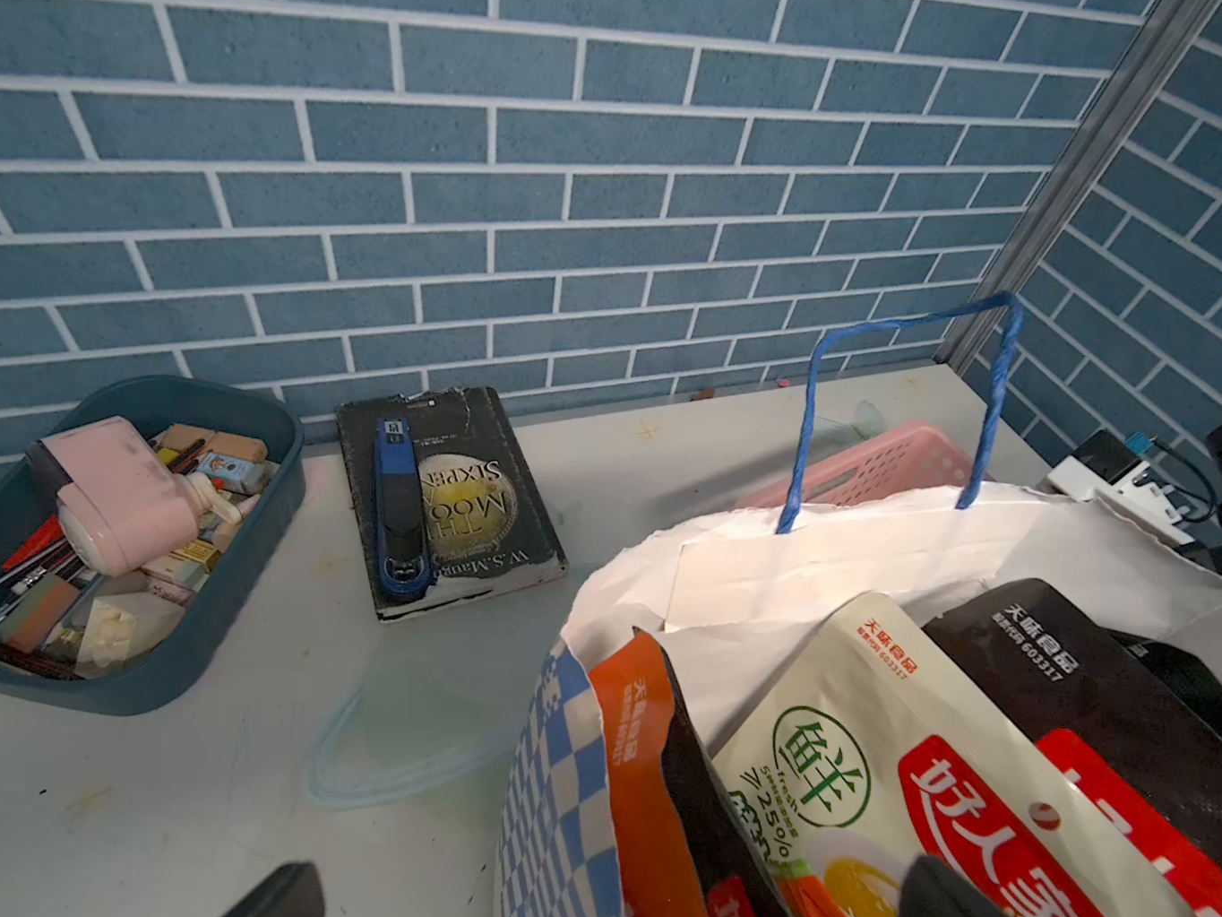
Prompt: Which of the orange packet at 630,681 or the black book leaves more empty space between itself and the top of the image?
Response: the orange packet

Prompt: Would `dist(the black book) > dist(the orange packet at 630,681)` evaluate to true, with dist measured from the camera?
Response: yes

